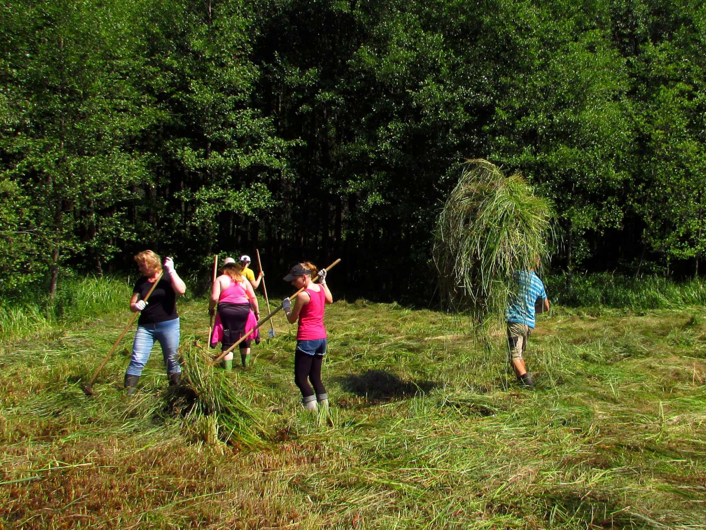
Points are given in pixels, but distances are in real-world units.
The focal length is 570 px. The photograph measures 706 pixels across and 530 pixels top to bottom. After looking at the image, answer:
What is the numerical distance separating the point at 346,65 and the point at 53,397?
1439cm

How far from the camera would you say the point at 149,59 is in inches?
555

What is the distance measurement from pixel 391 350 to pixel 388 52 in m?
9.53

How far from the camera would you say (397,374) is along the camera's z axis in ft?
23.5

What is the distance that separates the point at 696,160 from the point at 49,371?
13104 mm

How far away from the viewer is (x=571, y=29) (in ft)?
44.9

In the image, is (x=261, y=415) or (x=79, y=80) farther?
(x=79, y=80)

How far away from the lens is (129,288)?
13.4m

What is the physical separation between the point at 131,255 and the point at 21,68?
10.2 meters

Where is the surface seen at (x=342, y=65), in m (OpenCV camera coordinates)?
(-0.32, -6.23, 17.83)

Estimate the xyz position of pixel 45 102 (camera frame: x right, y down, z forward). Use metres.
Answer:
(-6.00, -3.17, 11.11)

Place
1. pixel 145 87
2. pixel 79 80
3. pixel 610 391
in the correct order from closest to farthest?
pixel 610 391, pixel 79 80, pixel 145 87

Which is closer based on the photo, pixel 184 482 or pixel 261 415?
pixel 184 482

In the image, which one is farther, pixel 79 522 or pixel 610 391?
pixel 610 391

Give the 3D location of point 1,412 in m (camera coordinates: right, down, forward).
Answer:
(-3.31, 1.39, 5.37)

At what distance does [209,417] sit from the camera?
4809 mm

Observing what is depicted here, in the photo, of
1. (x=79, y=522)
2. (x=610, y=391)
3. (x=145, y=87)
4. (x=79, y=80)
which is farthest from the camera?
(x=145, y=87)

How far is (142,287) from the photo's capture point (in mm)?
5845

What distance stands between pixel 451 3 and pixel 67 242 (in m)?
11.1

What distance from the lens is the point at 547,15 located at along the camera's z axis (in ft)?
43.9

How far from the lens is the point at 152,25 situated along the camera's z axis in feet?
49.6

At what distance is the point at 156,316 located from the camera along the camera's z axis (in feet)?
18.9

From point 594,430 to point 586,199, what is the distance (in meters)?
10.00
